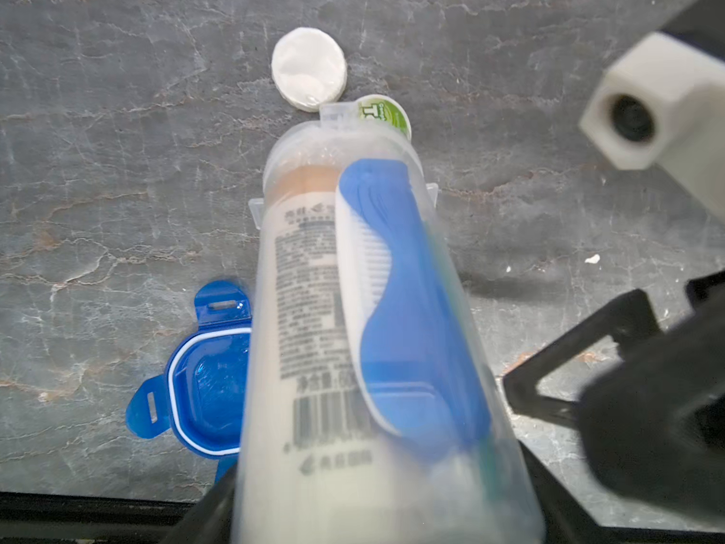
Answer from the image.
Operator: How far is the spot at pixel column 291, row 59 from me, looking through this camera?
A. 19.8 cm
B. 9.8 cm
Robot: A. 19.8 cm
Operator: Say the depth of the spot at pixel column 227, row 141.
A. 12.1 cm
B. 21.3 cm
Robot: B. 21.3 cm
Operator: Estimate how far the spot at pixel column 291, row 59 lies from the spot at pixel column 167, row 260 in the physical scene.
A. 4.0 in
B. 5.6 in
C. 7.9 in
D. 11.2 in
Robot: B. 5.6 in
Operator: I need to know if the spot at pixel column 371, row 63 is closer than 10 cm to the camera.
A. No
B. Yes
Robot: A. No
